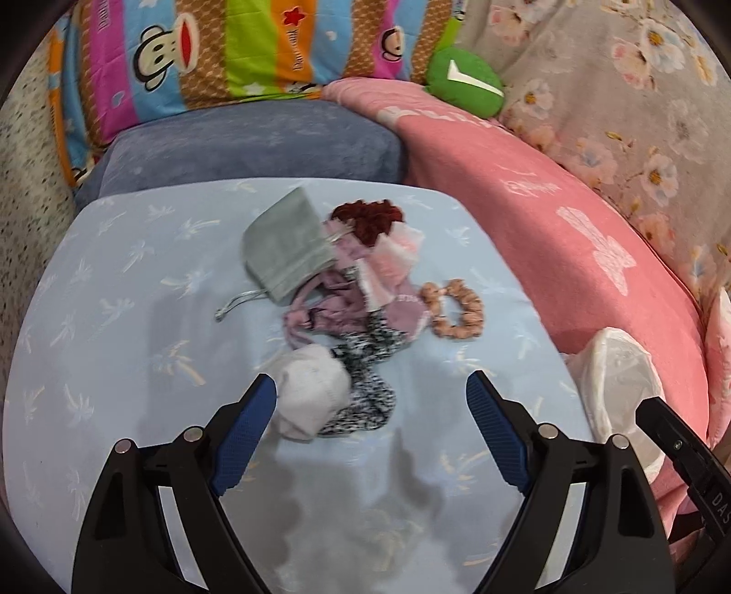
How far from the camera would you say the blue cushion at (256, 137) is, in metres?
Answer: About 0.474 metres
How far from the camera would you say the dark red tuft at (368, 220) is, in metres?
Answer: About 0.307 metres
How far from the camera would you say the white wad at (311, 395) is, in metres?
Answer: About 0.157 metres
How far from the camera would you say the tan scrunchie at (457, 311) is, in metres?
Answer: About 0.282 metres
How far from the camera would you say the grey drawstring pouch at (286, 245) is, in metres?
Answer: About 0.225 metres
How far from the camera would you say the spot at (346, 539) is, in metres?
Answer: About 0.136 metres
